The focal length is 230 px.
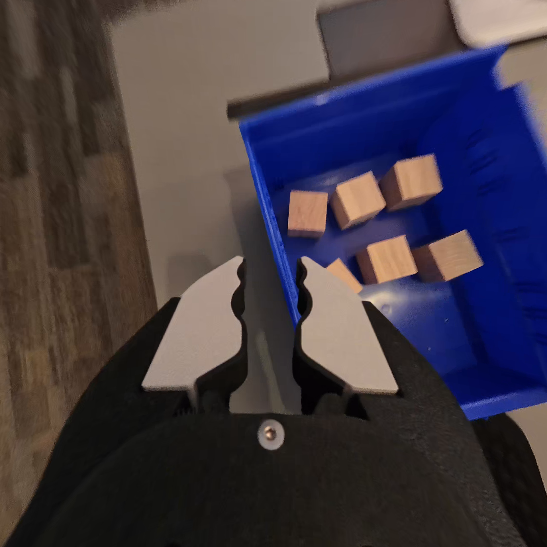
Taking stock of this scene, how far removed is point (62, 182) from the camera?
1.110 meters

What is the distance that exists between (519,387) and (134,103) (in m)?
0.528

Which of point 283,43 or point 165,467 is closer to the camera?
point 165,467

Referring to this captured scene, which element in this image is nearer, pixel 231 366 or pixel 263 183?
pixel 231 366

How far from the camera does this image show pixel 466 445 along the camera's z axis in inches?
2.05

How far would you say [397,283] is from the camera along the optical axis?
0.264 metres

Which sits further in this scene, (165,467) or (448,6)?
(448,6)

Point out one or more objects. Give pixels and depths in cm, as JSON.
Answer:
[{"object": "wood-pattern floor", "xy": [53, 207], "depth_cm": 110.3}, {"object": "blue plastic bin", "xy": [340, 142], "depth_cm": 23.2}]

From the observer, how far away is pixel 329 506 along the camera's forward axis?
1.58 inches

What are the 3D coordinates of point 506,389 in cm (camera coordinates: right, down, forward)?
(21.3, 10.6, 21.0)

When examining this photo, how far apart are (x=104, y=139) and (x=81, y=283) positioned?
2.303 ft

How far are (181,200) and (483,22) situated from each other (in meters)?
0.425

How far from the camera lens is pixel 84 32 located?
3.834ft

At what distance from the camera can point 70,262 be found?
1.073 m

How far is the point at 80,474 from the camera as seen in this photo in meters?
0.046

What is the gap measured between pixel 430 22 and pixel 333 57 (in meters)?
0.125

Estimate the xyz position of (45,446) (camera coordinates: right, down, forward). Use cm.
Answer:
(-99.8, 75.7, 100.3)

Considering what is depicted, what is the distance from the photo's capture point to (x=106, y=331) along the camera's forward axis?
1.032 metres
